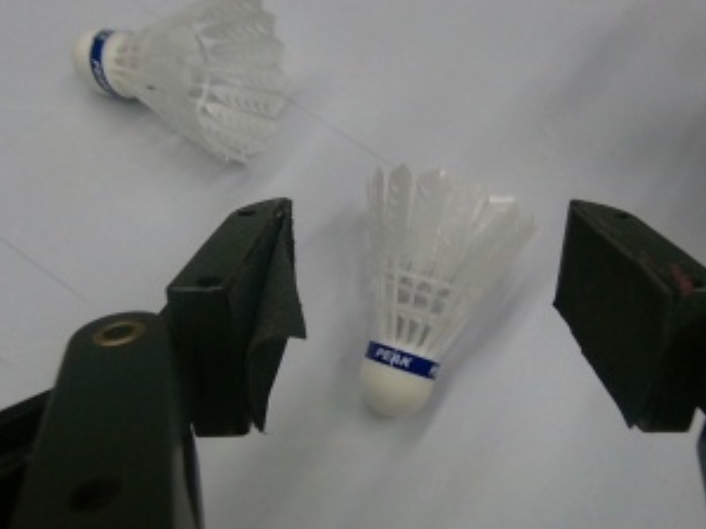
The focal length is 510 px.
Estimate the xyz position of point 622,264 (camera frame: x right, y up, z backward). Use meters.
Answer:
(0.046, 0.000, -0.083)

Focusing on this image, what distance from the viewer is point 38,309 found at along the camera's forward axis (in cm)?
19.1

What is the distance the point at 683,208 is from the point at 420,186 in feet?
0.491

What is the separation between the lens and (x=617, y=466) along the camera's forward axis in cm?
17.6

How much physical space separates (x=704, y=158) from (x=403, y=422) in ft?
0.653

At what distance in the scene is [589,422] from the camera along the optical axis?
182mm

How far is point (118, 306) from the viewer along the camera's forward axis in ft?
0.633

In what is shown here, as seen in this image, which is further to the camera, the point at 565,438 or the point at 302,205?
the point at 302,205

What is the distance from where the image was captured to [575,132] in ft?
0.777

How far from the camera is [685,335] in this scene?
7.1 centimetres

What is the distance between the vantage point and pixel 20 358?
0.184 m

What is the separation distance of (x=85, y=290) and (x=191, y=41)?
97mm

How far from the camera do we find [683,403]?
76mm

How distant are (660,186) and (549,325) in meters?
0.096

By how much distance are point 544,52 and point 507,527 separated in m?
0.225

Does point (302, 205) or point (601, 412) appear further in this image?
point (302, 205)

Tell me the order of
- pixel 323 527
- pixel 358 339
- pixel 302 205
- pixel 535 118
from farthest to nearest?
pixel 535 118
pixel 302 205
pixel 358 339
pixel 323 527

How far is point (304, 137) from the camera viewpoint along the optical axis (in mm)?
227

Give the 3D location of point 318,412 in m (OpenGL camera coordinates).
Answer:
(-0.011, -0.052, -0.180)

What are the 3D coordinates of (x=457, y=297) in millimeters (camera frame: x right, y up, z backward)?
(34, -11, -161)

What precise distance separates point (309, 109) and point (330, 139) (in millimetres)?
19

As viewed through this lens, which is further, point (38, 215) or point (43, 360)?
point (38, 215)

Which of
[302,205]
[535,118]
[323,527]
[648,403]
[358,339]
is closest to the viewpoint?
[648,403]
